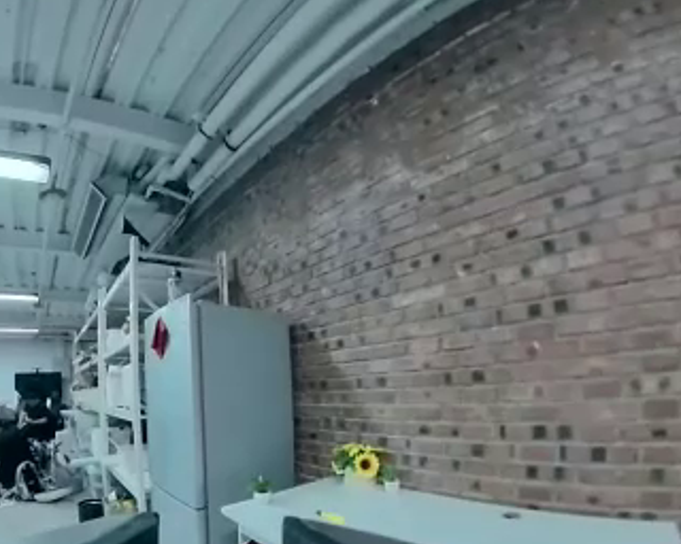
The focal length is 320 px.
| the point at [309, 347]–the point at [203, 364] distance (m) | 0.55 |
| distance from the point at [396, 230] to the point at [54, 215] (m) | 2.97 |
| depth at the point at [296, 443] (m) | 1.41 |
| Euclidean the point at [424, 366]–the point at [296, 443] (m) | 0.73 |
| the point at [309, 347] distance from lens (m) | 1.49 |
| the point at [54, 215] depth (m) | 2.29 |
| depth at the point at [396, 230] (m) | 1.35 |
